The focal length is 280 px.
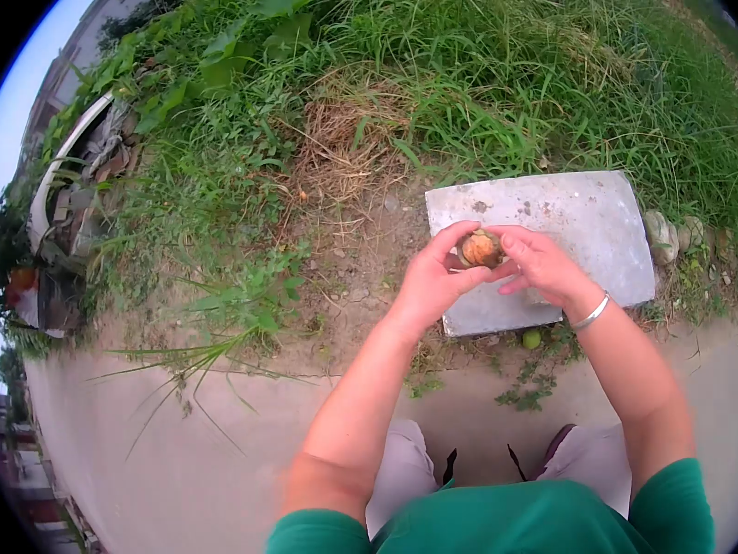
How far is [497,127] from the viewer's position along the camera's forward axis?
1.617 ft

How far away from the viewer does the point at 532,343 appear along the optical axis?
0.539 m

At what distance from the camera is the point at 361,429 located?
10.12 inches

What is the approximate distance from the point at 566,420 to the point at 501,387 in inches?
7.99

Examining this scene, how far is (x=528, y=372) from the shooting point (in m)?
0.544

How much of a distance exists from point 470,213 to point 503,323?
7.48 inches

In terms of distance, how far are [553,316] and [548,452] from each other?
380 mm

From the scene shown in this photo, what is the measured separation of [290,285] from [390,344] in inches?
14.19

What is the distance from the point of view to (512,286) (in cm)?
31.6

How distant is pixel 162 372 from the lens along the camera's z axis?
2.872ft

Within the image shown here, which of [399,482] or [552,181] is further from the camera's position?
[552,181]

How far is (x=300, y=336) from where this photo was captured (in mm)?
715

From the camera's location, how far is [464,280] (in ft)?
0.910

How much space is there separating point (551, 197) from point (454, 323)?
28.0 cm

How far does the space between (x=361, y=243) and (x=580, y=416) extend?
2.350 ft

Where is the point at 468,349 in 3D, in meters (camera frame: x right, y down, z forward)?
(0.225, 0.165, 0.605)

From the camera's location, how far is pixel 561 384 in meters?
0.518

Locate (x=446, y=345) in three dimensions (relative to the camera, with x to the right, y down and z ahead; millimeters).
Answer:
(177, 159, 624)

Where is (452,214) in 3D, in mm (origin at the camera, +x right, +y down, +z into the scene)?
(141, -107, 459)
